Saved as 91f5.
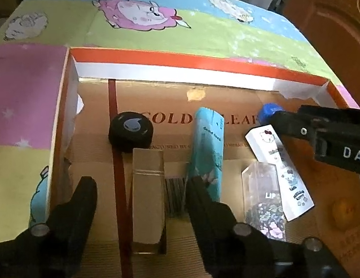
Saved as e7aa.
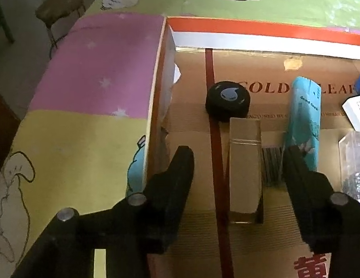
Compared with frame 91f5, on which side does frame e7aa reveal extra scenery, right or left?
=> left
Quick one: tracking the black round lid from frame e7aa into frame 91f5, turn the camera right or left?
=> left
